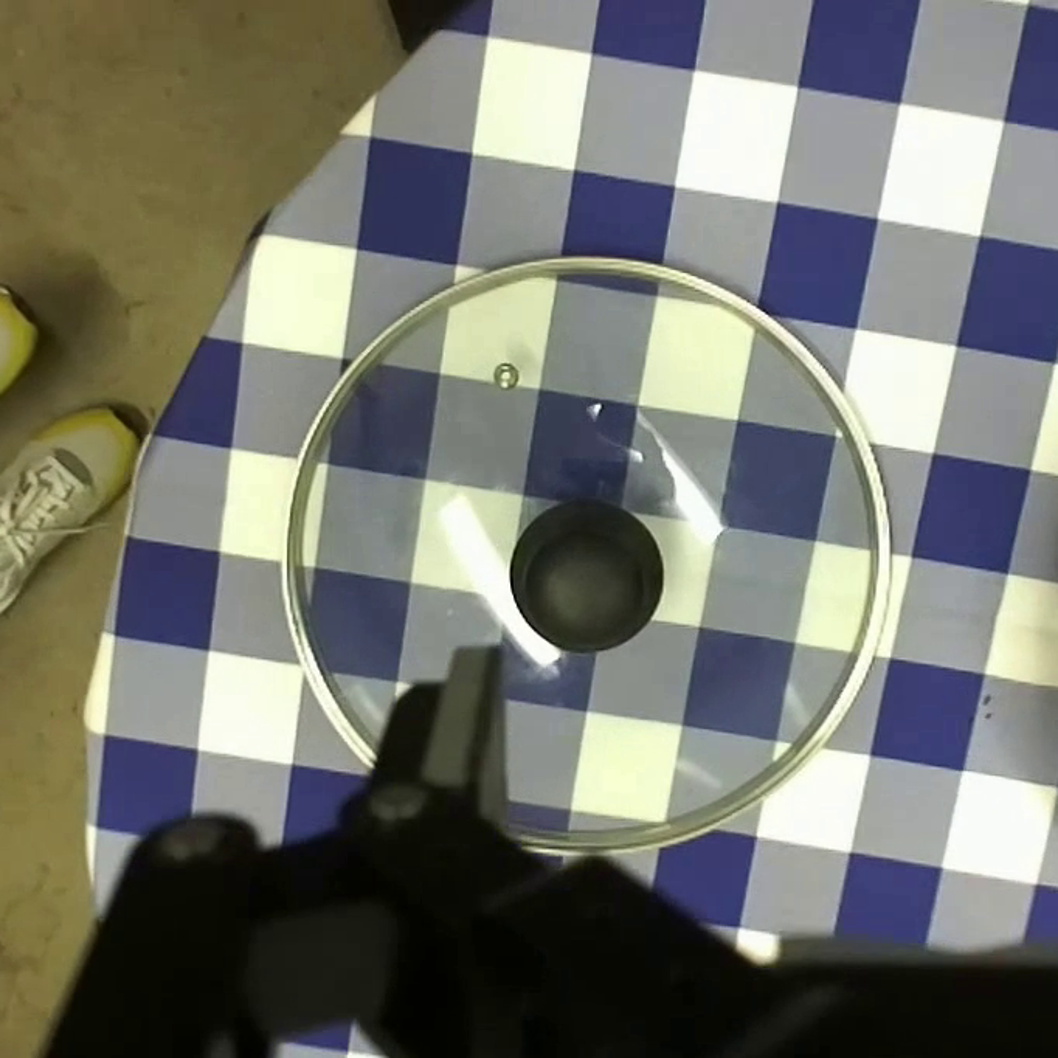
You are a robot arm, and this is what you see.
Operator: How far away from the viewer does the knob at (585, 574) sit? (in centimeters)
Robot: 41.5 cm.
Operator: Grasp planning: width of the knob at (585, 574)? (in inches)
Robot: 2.3 in.
